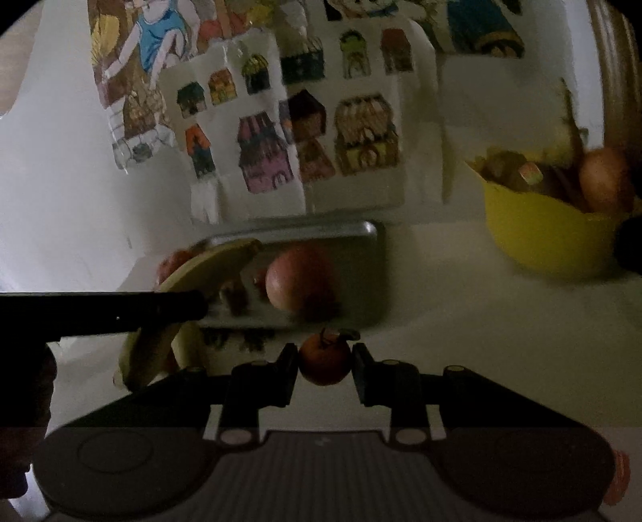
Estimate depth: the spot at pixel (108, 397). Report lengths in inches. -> Roughly 9.2 inches.
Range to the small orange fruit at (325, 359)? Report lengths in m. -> About 0.133 metres from the camera.
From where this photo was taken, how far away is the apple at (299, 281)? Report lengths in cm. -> Approximately 25.1 centimetres.
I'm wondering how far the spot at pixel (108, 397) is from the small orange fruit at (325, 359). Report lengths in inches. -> Just about 10.4 inches.
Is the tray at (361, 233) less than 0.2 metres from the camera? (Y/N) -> N
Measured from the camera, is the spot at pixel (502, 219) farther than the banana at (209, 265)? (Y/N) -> Y
